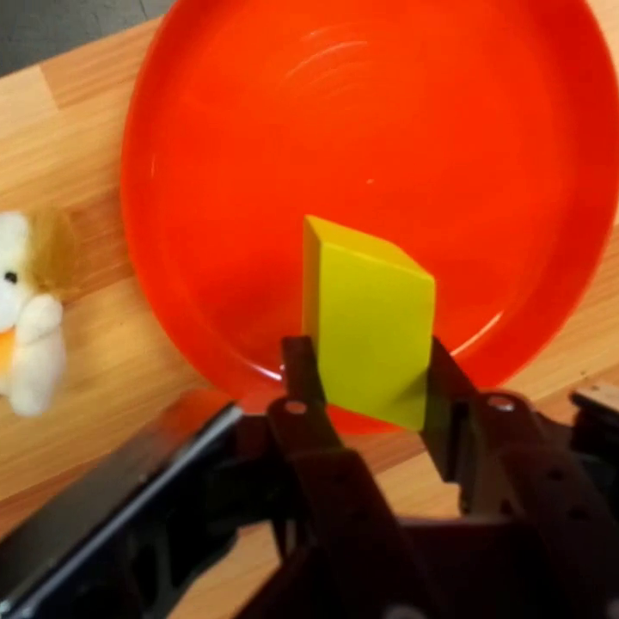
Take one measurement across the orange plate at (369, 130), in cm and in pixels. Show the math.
Physical size: about 17.1 cm
Edge pixels: (120, 199), (618, 199)
Size in the image = 618 - 120 = 498 px
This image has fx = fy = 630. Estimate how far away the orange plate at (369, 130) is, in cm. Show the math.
Depth = focal length * physical size / size in the image = 630 * 17.1 / 498 = 21.6 cm
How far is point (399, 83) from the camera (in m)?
0.22
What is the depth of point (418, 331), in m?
0.15
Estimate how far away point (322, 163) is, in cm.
22.0
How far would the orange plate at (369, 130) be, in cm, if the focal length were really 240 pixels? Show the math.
Depth = focal length * physical size / size in the image = 240 * 17.1 / 498 = 8.2 cm
